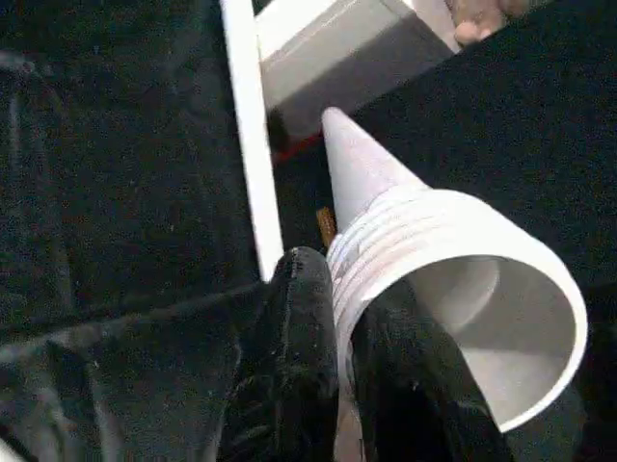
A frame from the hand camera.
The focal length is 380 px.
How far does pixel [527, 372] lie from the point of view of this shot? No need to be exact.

around 5 inches

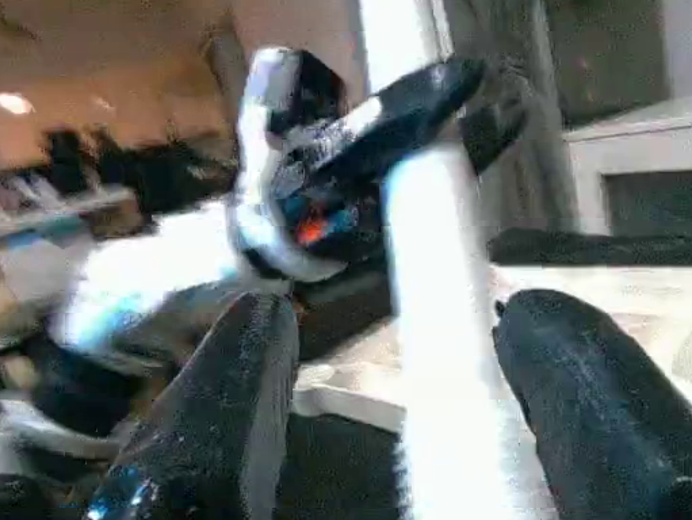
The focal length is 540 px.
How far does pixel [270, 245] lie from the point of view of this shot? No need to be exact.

around 10 inches

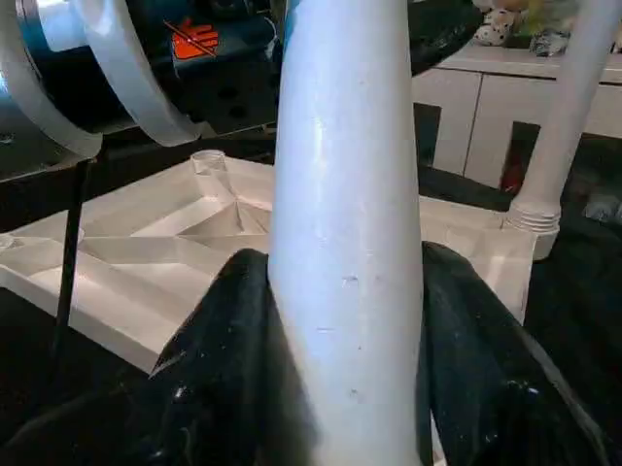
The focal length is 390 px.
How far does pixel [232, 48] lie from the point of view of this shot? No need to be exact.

around 5 inches

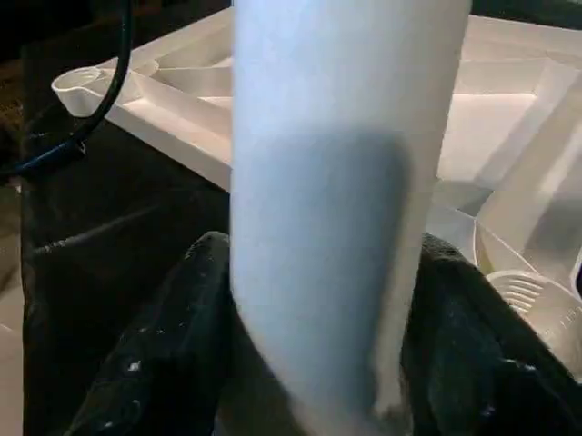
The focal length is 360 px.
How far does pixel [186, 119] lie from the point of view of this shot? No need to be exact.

around 14 inches

